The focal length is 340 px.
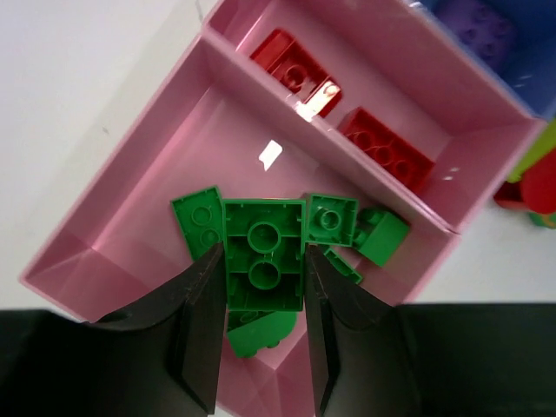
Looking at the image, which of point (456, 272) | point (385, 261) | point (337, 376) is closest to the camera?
point (337, 376)

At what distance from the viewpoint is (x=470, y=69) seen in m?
0.17

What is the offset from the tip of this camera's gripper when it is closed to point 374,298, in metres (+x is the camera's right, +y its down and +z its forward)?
(0.030, 0.004, -0.064)

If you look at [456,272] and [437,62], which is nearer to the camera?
[437,62]

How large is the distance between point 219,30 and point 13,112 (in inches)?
5.95

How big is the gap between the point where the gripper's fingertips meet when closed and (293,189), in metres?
0.09

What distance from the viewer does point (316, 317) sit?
0.09 m

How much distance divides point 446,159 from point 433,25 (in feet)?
0.31

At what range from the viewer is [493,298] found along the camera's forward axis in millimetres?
262

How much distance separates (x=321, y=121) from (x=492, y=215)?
0.562ft

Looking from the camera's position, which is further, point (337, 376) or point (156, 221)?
point (156, 221)

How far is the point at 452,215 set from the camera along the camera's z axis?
18.6 cm

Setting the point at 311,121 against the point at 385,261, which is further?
the point at 385,261

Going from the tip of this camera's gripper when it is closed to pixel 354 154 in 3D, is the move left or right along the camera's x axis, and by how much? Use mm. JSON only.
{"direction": "right", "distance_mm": 44}

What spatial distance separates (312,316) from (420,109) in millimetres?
186

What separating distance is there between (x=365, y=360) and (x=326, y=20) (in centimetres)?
22.3

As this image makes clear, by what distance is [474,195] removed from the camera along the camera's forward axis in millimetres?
181

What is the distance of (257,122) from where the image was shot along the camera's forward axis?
22.9cm

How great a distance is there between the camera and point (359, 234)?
0.22m

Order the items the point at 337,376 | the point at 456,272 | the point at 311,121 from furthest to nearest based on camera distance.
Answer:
1. the point at 456,272
2. the point at 311,121
3. the point at 337,376

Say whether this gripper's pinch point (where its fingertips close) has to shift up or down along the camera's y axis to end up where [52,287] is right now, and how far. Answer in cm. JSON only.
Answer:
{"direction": "down", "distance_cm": 2.3}

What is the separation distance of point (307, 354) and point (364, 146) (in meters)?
0.14

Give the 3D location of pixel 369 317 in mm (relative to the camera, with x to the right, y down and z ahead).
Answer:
(18, 23, 71)

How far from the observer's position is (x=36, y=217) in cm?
22.7

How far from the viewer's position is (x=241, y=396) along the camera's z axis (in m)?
0.20

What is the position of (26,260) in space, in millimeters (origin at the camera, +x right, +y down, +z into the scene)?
(-174, 35, 229)

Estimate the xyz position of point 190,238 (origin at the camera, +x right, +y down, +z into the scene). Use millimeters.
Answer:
(-60, 19, 224)
